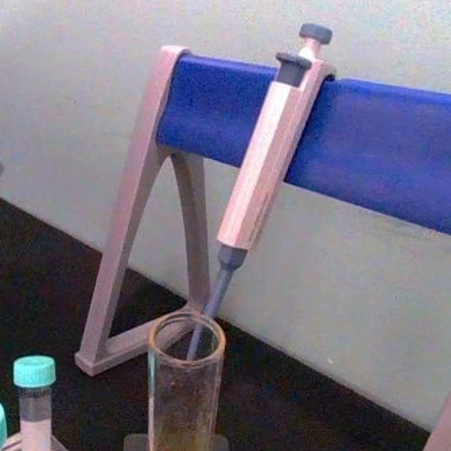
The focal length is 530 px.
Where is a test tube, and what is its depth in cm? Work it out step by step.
Pixel: (183, 384)
Edge pixels: (148, 434), (212, 434)
Span in the image = 212 - 148 = 64 px
True span ≈ 1.5 cm
Distance = focal length × true span / span in the image = 530 × 1.5 / 64 = 12.4 cm
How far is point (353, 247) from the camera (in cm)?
44.8
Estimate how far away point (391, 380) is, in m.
0.455
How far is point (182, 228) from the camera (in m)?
0.589
